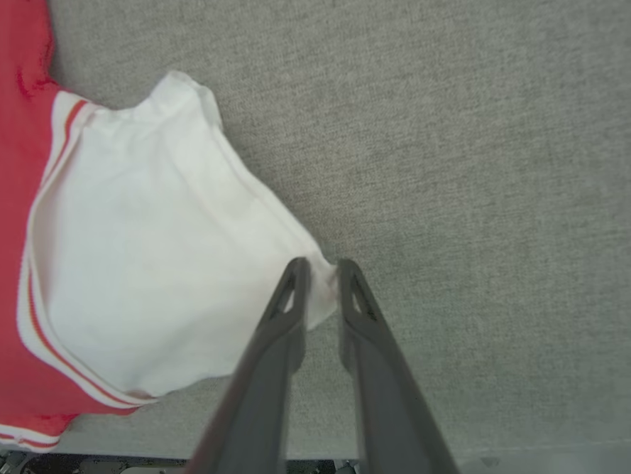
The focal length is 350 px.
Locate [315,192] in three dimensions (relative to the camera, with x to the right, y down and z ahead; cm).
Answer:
(0.0, -1.6, 12.8)

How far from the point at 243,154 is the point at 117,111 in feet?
0.171

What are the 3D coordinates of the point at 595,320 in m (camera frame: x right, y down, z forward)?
(0.094, 0.028, 0.117)

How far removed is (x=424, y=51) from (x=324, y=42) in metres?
0.034

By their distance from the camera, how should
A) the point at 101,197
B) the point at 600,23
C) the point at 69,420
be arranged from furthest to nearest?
the point at 69,420 → the point at 101,197 → the point at 600,23

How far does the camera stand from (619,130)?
10.7 centimetres

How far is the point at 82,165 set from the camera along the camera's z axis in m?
0.134

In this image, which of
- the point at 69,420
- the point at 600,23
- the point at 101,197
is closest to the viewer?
the point at 600,23

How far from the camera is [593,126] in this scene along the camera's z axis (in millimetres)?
108

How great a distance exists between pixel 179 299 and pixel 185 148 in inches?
2.14

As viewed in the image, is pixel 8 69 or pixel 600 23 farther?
pixel 8 69

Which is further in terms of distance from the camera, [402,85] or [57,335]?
[57,335]

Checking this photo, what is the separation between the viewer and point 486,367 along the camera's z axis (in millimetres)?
127

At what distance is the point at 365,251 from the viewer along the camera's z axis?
128 mm

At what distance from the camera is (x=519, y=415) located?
0.129 m

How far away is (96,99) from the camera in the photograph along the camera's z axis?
0.140 m

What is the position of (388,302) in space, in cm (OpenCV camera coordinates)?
(2.7, 2.4, 13.0)

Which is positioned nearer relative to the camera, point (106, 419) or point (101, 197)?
point (101, 197)

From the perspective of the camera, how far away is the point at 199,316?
12.6 centimetres

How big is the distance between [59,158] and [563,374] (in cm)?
20.7

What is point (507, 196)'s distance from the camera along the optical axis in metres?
0.116

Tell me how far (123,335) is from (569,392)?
16.5 cm

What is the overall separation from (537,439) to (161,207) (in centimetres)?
16.4
